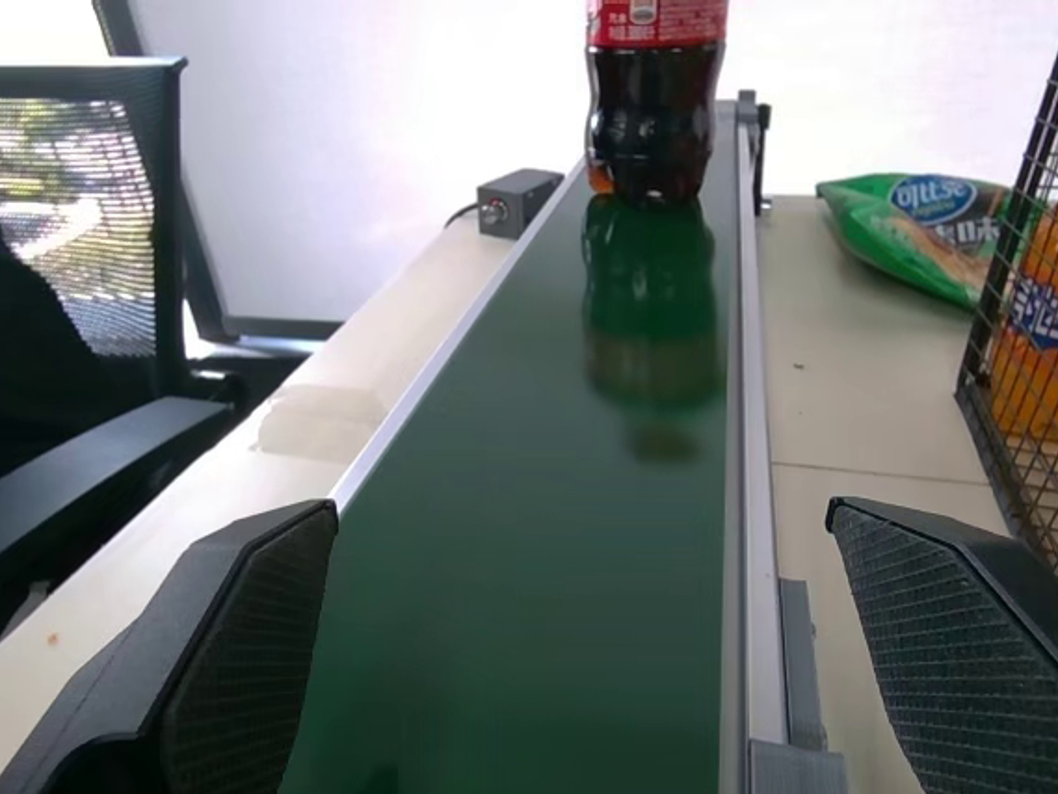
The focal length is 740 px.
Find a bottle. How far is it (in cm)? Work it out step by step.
Position in the image: (655, 51)
Edges: (592, 102), (713, 102)
Size in pixels = 713 - 592 = 121 px
Actual size: about 5.3 cm
Depth = focal length * actual size / size in pixels = 740 * 5.3 / 121 = 32.4 cm
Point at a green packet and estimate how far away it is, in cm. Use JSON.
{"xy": [923, 227], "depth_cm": 41.9}
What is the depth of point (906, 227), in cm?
40.3
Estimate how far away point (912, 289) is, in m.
0.424
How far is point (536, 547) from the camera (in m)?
0.144
